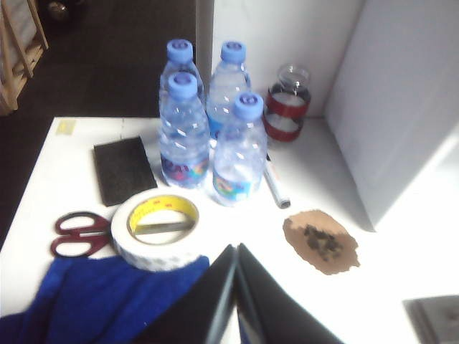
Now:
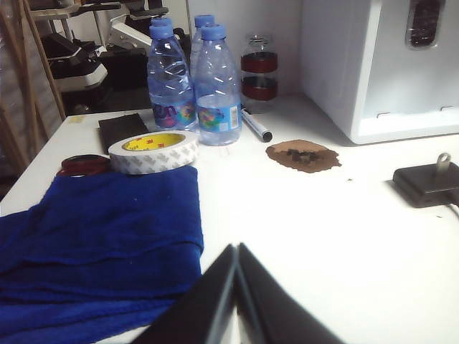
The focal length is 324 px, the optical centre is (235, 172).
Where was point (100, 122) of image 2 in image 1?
[94, 147]
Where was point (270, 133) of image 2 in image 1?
[288, 202]
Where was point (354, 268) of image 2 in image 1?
out of view
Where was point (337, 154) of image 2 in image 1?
[357, 244]
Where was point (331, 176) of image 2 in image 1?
[348, 283]
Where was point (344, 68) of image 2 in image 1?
[388, 159]
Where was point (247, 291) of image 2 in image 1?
on the gripper
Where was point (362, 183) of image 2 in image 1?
[379, 302]
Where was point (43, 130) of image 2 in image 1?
[13, 37]
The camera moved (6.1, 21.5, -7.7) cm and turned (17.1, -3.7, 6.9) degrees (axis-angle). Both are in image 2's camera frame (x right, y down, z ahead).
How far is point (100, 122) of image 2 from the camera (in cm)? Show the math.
Same point in image 1: (94, 147)
Lens distortion: small
Without the rotation = (94, 147) rotated by (-17.1, 3.7, -6.9) degrees = (119, 260)
Shift in y = 260 - 122 = 138 px
Pixels from centre = 260 - 172 = 88 px
Depth = (focal length * move down - pixels from centre * move ahead) / shift = (324 * 21.5 - 88 * (-7.7)) / 138 = (6966 - (-677.6)) / 138 = 7643.6 / 138 = 55.4 cm
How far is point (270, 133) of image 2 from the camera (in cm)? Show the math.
Same point in image 1: (288, 202)
Lens distortion: small
Without the rotation = (288, 202) rotated by (-17.1, 3.7, -6.9) degrees = (324, 298)
Shift in y = 298 - 133 = 165 px
Pixels from centre = 298 - 172 = 126 px
Depth = (focal length * move down - pixels from centre * move ahead) / shift = (324 * 21.5 - 126 * (-7.7)) / 165 = (6966 - (-970.2)) / 165 = 7936.2 / 165 = 48.1 cm
